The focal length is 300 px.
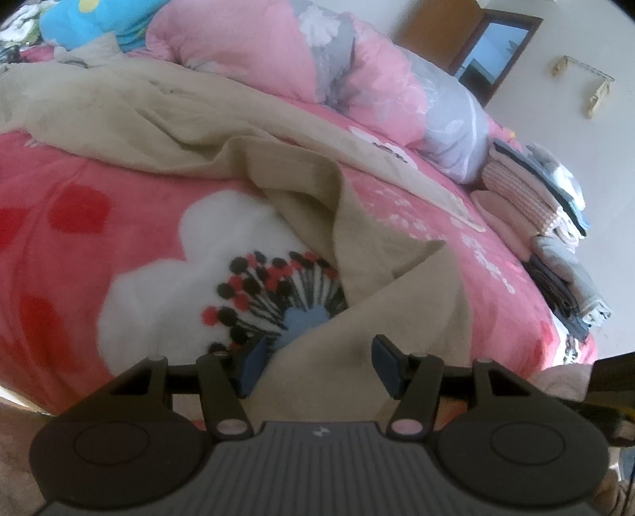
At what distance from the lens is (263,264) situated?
0.620 feet

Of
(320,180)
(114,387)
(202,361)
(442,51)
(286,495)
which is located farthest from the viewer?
(442,51)

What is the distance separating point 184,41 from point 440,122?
2.032ft

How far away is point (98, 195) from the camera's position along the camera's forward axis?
15.5 cm

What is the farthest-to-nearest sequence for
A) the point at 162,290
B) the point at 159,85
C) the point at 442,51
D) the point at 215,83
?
1. the point at 442,51
2. the point at 215,83
3. the point at 159,85
4. the point at 162,290

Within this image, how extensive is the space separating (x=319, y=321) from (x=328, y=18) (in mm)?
658

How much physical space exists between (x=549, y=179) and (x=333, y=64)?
56.1 centimetres

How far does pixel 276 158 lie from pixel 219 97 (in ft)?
0.913

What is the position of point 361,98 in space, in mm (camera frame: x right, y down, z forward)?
(99, -413, 614)

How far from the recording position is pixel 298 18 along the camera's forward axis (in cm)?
45.4

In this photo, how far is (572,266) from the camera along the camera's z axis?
46.9 centimetres

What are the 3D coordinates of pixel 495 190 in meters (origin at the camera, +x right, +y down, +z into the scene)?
(0.481, -0.223, 0.687)

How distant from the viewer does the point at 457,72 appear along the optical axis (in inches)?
87.08

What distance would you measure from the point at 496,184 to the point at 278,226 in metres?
0.708

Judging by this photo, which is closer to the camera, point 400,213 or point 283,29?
point 400,213

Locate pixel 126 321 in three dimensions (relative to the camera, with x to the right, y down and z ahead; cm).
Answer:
(-9.4, 2.4, 12.1)

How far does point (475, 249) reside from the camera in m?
0.425

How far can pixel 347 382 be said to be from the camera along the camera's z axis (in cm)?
14.4

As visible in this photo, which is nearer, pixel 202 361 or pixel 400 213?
pixel 202 361

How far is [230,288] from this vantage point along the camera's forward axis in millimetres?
165

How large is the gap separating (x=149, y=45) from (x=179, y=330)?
62.7 cm

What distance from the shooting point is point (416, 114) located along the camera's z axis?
0.616 metres
